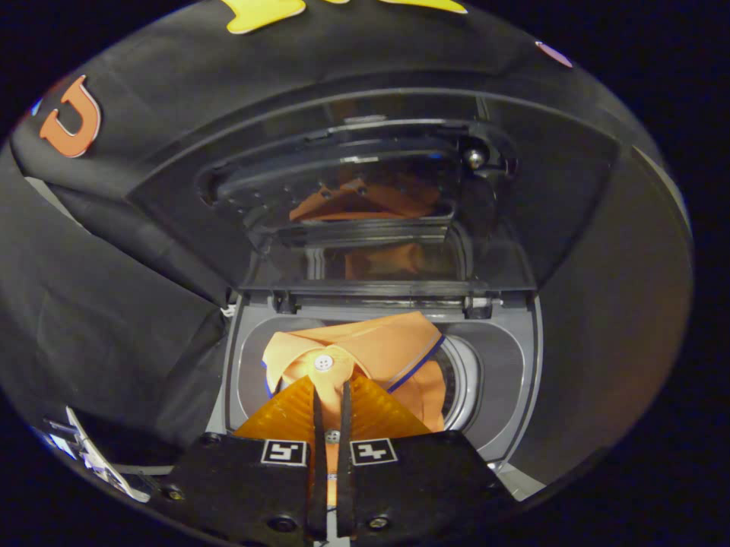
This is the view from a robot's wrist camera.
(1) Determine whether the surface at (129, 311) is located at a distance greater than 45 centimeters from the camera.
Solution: yes
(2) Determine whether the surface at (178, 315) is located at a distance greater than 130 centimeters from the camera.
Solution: no
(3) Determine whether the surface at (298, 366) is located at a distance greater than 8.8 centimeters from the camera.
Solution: yes
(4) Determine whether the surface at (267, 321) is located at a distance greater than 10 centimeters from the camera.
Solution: yes
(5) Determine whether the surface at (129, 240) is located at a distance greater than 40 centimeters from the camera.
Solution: yes
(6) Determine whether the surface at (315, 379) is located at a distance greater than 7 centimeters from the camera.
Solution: yes
